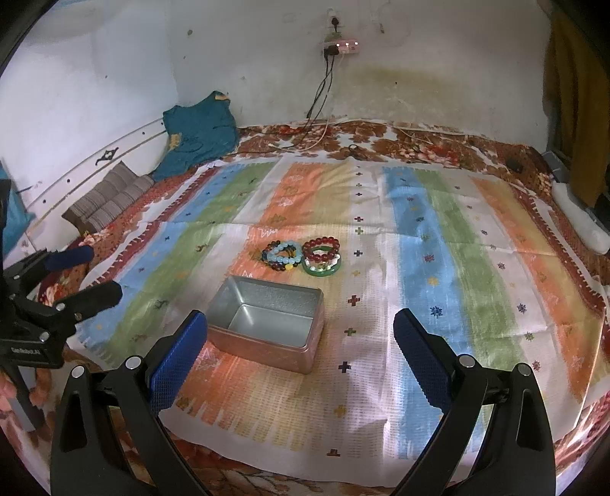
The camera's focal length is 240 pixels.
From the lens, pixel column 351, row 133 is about 37 inches away.
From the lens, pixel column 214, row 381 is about 10 inches away.
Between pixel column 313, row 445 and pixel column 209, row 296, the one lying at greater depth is pixel column 209, row 296.
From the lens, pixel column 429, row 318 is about 12 inches away.
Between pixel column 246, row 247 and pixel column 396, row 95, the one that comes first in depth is pixel column 246, row 247.
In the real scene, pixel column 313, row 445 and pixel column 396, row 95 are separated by 47 inches, point to point.
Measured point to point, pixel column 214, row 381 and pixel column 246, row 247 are 11 inches apart.
